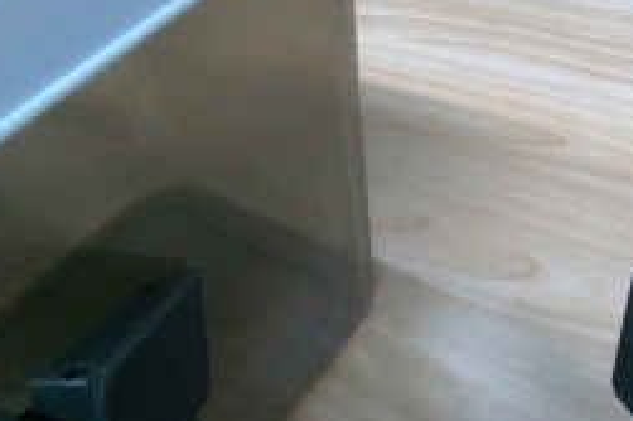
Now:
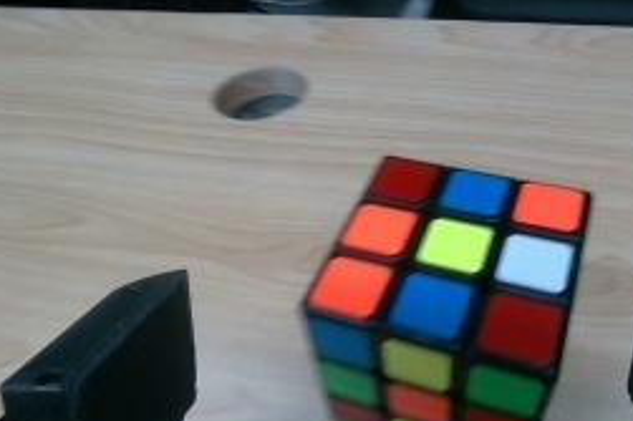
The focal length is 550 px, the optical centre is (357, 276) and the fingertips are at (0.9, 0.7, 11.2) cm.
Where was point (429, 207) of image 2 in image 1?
out of view
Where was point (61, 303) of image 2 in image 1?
[567, 226]
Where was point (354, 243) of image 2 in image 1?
out of view
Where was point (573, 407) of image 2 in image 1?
out of view
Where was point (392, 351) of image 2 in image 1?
out of view
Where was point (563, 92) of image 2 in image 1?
out of view
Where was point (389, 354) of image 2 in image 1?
out of view
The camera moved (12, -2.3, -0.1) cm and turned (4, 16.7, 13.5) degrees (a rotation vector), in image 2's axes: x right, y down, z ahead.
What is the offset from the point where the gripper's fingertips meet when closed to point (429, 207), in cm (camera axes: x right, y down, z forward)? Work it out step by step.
Match in image 1: out of view, so can't triangulate
Estimated depth ~ 13.4 cm
Right of the camera = (x - centre x) * depth / focal length = (429 - 357) * 13.4 / 550 = 1.8 cm
Down from the camera = (y - centre y) * depth / focal length = (207 - 276) * 13.4 / 550 = -1.7 cm
Offset = (right, down, depth) - fingertips = (1.8, -1.7, 13.4) - (0.9, 0.7, 11.2) = (0.9, -2.4, 2.2) cm
Would closing now pinch that exact spot? no
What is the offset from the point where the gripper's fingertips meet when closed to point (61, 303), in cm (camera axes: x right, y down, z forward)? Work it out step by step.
Match in image 1: (567, 226)
Lens distortion: small
Without the rotation = (567, 226) rotated by (-4, -16.7, -13.5) degrees = (386, 240)
Disparity in x = 386 - 61 = 325 px
Pixels from centre = 386 - 357 = 29 px
Depth = (focal length * move right - pixels from centre * move ahead) / disparity = (550 * 12 - 29 * (-0.1)) / 325 = (6600 - (-2.9)) / 325 = 6602.9 / 325 = 20.3 cm
Right of the camera = (x - centre x) * depth / focal length = (61 - 357) * 20.3 / 550 = -10.9 cm
Down from the camera = (y - centre y) * depth / focal length = (303 - 276) * 20.3 / 550 = 1.0 cm
Offset = (right, down, depth) - fingertips = (-10.9, 1.0, 20.3) - (0.9, 0.7, 11.2) = (-11.8, 0.3, 9.1) cm
Would closing now pinch that exact spot? no
